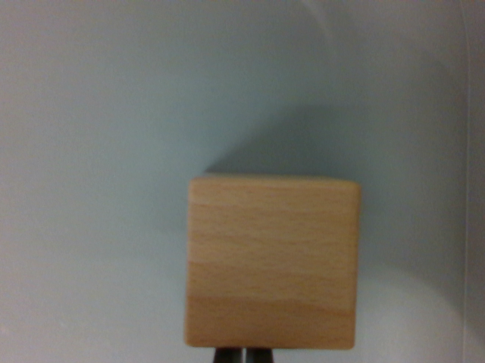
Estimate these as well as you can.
(1) How wide does the hand have to open to take the light wooden cube, in centimeters? A rough figure will do. Leave out the unit.
Solution: 4
(2) Give me the range from the camera to the light wooden cube. Report lengths in centimeters. A rough figure will do. Leave out the unit.
Solution: 12
